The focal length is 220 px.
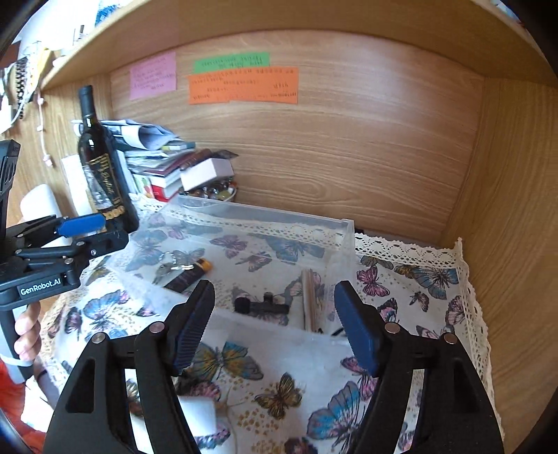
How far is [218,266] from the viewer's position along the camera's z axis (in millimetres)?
289

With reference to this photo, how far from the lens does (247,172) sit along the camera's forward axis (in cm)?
39.5

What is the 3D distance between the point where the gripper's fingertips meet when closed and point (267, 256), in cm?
18.1

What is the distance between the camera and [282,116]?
318mm

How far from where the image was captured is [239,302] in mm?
230

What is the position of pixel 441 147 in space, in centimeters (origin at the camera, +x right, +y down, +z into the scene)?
(27.5, -13.8, 25.4)

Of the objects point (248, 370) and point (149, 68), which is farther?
point (149, 68)

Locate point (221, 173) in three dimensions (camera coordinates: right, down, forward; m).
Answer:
(-0.090, -0.099, 0.350)

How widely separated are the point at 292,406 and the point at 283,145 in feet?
1.200

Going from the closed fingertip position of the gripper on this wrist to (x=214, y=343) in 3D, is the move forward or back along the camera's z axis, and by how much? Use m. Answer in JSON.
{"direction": "forward", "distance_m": 0.070}

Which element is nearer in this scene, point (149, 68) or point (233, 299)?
point (233, 299)

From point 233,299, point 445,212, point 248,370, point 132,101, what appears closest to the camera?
point 248,370

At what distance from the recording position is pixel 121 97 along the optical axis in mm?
346

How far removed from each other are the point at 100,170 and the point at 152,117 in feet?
0.633

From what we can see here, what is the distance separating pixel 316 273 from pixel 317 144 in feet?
0.676

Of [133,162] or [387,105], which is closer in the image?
[387,105]

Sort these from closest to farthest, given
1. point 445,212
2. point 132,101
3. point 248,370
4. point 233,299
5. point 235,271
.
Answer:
1. point 248,370
2. point 233,299
3. point 235,271
4. point 445,212
5. point 132,101

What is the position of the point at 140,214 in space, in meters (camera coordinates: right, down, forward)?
(-0.266, -0.034, 0.369)

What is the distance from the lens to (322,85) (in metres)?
0.268

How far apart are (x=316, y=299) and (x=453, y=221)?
0.297m

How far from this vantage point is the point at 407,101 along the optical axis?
0.780 ft

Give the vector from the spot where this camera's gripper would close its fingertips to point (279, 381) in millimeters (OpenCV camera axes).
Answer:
(4, 107, 41)

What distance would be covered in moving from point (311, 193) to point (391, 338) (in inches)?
13.29

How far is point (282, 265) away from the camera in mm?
295

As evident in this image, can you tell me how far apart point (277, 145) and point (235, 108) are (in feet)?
0.330

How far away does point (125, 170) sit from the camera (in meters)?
0.302

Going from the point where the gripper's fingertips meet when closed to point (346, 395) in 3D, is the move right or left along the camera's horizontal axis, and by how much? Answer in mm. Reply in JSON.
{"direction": "right", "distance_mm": 69}
